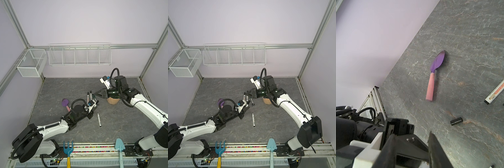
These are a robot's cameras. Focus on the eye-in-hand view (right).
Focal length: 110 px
| distance the point at x=478, y=153 to the point at x=405, y=115 (inches) | 11 |
| the point at x=501, y=27 → the loose pen cap at x=456, y=121 length (inches) | 12 |
| the loose pen cap at x=456, y=121-the point at x=484, y=3 closer to camera | loose pen cap at x=456, y=121 |
| the point at x=405, y=115 depth from viewpoint (inches) | 19 |
| shallower of the point at x=466, y=105 and the point at x=375, y=82 | point at x=466, y=105 |
| the point at x=500, y=23 range from camera (inches) | 15 |
| the point at x=478, y=153 distance to camera (inches) | 12 |
